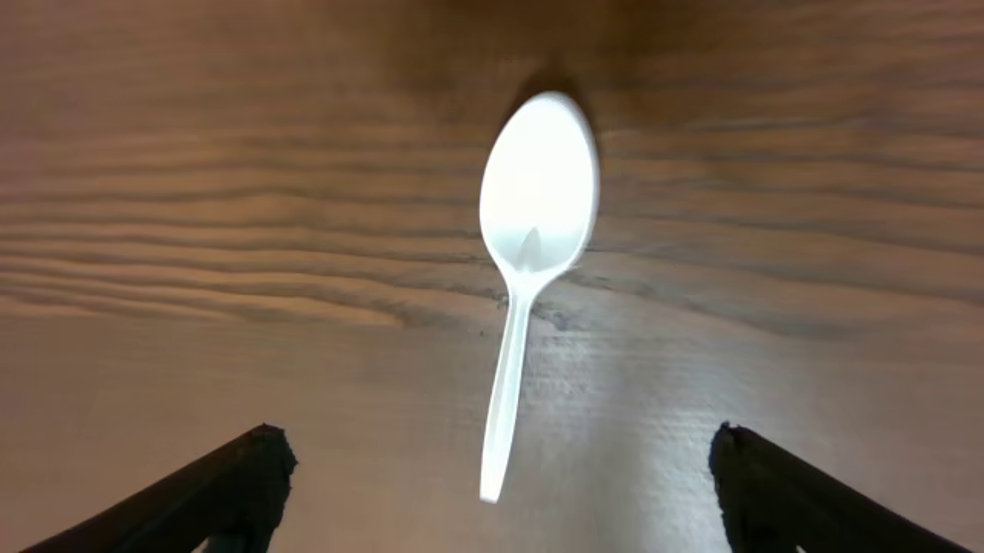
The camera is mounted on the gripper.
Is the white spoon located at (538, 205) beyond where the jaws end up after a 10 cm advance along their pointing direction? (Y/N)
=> N
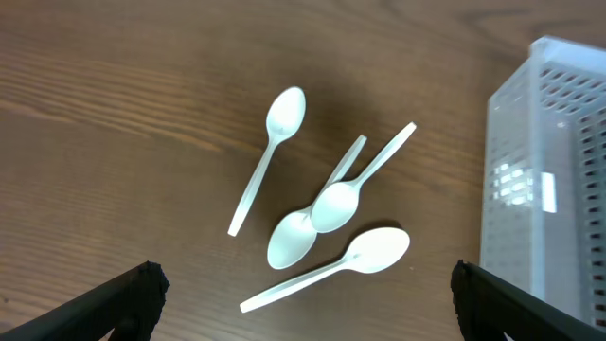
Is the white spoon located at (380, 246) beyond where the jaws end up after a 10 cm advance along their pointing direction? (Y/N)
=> Y
